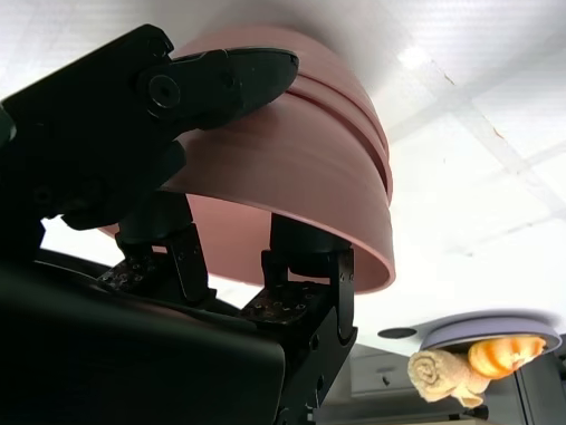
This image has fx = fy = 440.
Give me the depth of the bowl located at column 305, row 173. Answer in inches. 4.8 inches
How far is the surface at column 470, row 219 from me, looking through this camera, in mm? 365 millimeters
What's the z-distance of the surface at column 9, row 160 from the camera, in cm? 7.0 centimeters
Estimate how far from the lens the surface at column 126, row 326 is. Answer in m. 0.064 meters
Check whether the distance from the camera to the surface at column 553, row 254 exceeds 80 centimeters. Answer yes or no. No
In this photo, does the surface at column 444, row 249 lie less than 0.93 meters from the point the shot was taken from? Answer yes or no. Yes
